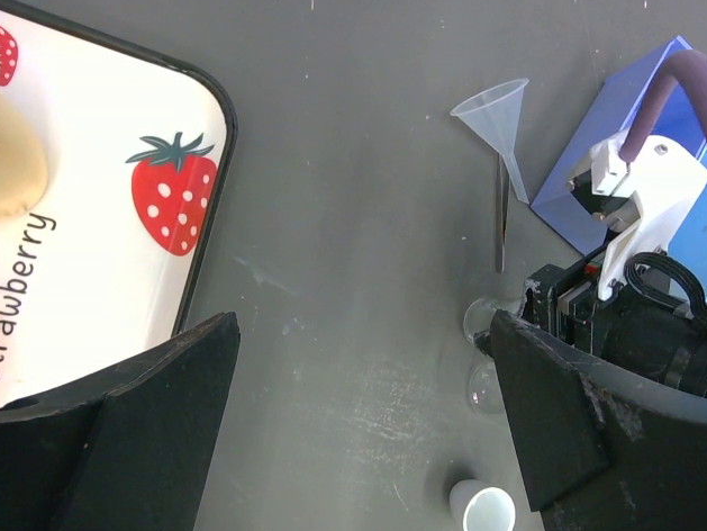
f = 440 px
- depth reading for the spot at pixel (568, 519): 0.09m.
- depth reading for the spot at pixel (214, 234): 0.32m.
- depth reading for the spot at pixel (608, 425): 0.08m.
